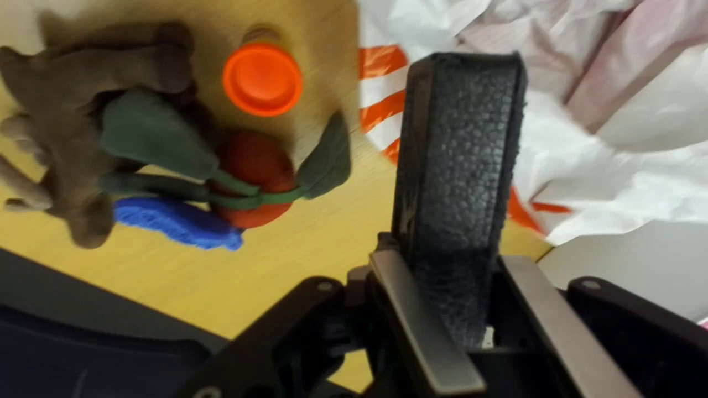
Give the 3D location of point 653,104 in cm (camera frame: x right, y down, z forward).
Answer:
(21.8, -7.2, 29.8)

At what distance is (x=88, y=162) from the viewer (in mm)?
292

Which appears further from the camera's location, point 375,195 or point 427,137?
point 375,195

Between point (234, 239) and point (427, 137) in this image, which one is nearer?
point (427, 137)

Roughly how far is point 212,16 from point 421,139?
0.24 meters

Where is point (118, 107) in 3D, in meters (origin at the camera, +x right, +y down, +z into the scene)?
(-0.150, -0.060, 0.258)

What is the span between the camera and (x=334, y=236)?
0.49 metres

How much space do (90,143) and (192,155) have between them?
2.73 inches

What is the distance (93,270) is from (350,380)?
0.57 m

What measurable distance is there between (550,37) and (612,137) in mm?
90

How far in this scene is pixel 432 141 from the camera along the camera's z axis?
0.12m

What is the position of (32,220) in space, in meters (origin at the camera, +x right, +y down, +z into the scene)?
(-0.328, 0.019, 0.414)

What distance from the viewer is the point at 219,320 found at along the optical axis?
62.1 cm

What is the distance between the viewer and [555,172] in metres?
0.30

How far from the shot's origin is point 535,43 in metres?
0.31

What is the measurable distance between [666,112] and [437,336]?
0.30 m

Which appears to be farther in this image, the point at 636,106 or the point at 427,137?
the point at 636,106

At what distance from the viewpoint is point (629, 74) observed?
308mm

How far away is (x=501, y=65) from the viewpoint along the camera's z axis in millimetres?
113

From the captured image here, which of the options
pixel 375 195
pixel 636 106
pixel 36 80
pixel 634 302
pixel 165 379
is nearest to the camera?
pixel 634 302

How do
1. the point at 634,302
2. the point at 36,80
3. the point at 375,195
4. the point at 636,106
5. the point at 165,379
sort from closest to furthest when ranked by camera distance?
the point at 634,302 < the point at 36,80 < the point at 636,106 < the point at 375,195 < the point at 165,379

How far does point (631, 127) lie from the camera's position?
0.997 ft

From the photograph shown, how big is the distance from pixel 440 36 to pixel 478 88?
0.427ft
